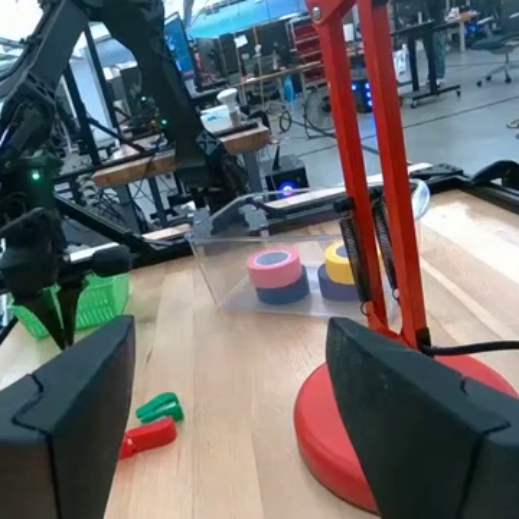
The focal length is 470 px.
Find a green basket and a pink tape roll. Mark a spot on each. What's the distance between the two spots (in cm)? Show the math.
Green basket: at (104, 294), depth: about 59.8 cm
Pink tape roll: at (274, 265), depth: about 48.0 cm
Offset in the image plane: about 20.0 cm
Depth offset = 59.8 - 48.0 = 11.8 cm
Distance = sqrt(offset in the image plane^2 + depth offset^2) = sqrt(20.0^2 + 11.8^2) = 23.2 cm
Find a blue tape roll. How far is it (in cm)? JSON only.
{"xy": [287, 294], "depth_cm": 49.8}
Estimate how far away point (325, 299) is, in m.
0.486
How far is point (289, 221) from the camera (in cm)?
74.3
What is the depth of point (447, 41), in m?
5.052
